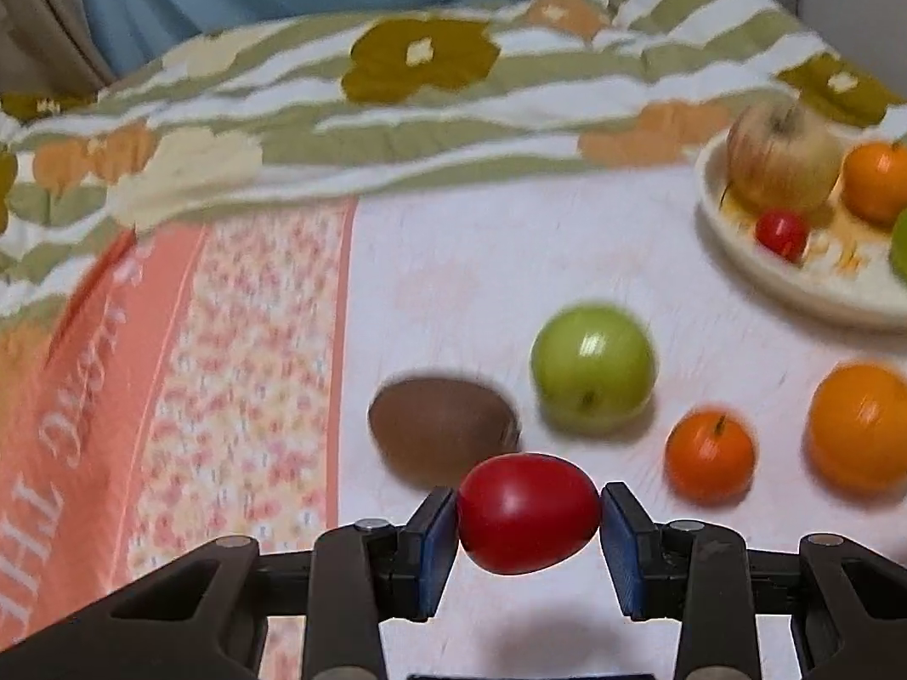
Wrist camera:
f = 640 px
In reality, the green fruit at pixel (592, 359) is 51 mm wide.
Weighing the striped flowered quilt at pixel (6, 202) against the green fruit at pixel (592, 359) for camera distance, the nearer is the green fruit.
